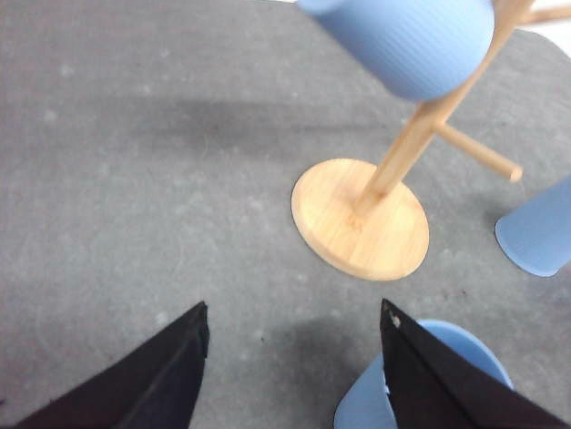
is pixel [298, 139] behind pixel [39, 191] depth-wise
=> Yes
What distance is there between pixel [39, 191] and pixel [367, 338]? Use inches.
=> The direct distance between pixel [39, 191] and pixel [367, 338] works out to 12.1 inches.
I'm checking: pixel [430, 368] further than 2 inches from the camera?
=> Yes
